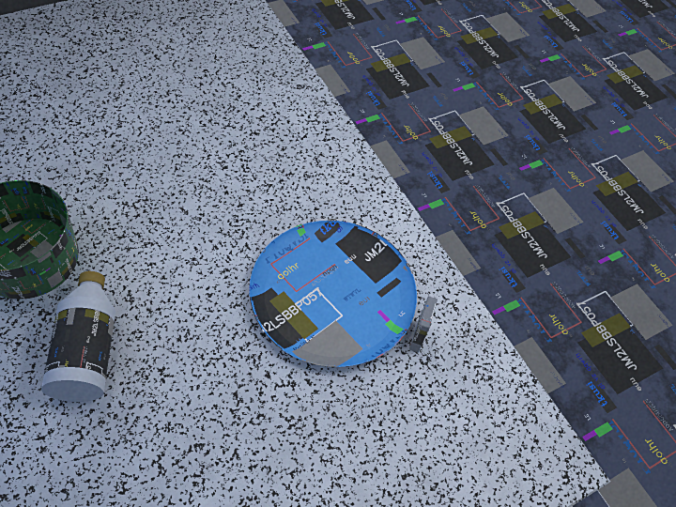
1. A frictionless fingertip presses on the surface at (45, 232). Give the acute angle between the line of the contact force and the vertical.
0°.
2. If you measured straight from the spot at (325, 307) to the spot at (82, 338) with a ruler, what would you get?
11.5 in.
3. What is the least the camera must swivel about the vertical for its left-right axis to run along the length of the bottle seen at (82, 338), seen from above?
87°.
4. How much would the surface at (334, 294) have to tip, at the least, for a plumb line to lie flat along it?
90°.
